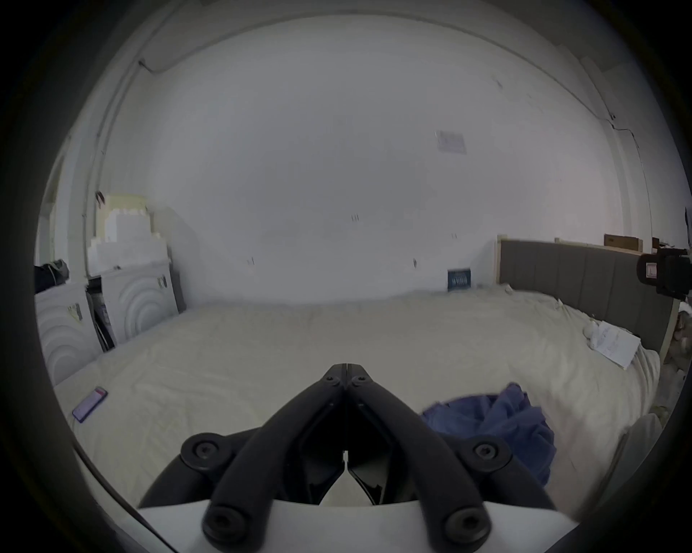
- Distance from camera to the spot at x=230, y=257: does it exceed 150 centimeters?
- no
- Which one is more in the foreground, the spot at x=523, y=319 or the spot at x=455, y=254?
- the spot at x=523, y=319
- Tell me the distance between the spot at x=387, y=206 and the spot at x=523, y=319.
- about 89.7 centimeters
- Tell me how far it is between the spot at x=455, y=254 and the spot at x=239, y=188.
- about 140.4 centimeters
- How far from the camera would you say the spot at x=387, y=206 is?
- about 111.3 centimeters
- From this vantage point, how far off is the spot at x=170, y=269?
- about 112.0 centimeters
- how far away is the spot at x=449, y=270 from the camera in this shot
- about 120.9 centimeters
